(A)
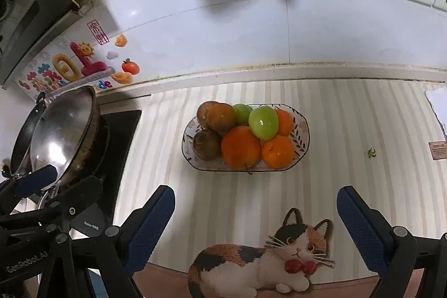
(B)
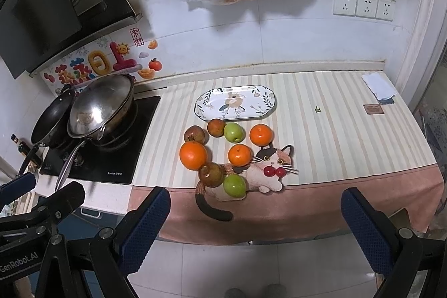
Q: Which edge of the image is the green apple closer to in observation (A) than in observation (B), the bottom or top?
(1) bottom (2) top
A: (2)
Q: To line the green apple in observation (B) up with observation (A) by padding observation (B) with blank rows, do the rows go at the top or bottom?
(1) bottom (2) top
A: (1)
